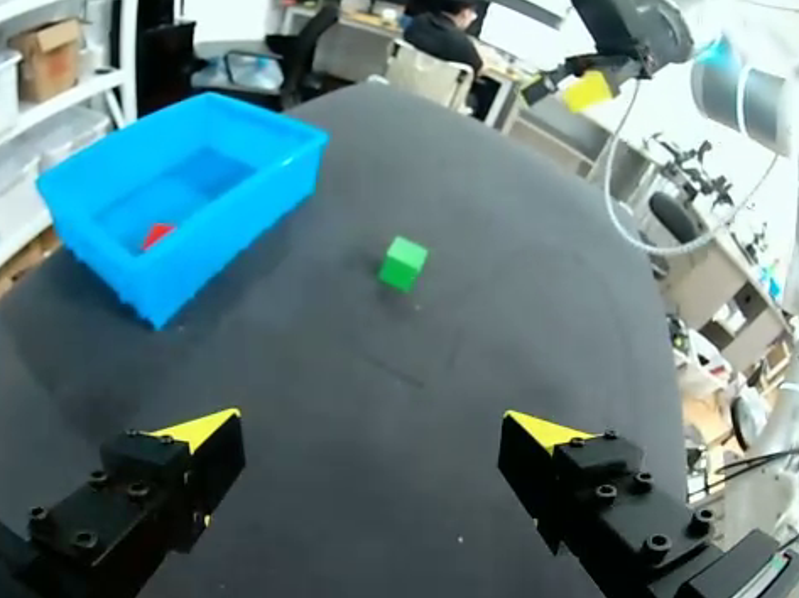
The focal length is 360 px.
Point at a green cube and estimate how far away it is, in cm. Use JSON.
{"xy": [402, 264], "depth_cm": 29.1}
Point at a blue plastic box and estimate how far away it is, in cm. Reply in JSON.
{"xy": [215, 166], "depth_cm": 35.5}
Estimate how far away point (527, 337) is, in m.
0.31
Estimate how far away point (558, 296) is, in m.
0.37
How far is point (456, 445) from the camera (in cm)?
22.4
